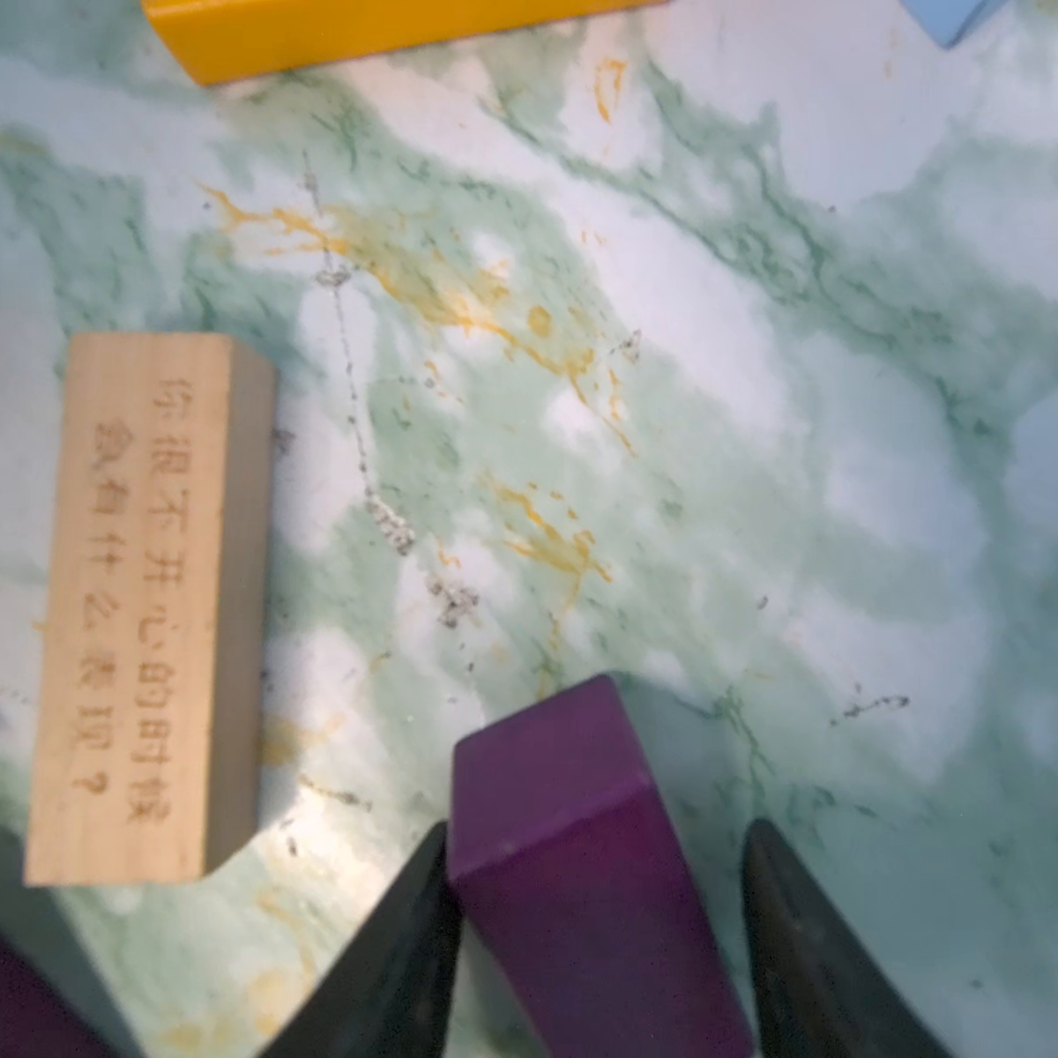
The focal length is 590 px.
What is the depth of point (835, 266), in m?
0.114
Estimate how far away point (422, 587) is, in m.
0.103
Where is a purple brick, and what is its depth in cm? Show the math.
Pixel: (568, 872)
Edges: (482, 940), (684, 861)
Apparent size = sqrt((684 - 482)^2 + (940 - 861)^2) = 217 px
Real size: about 2.8 cm
Depth = focal length * real size / apparent size = 590 * 2.8 / 217 = 7.6 cm
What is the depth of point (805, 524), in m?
0.109
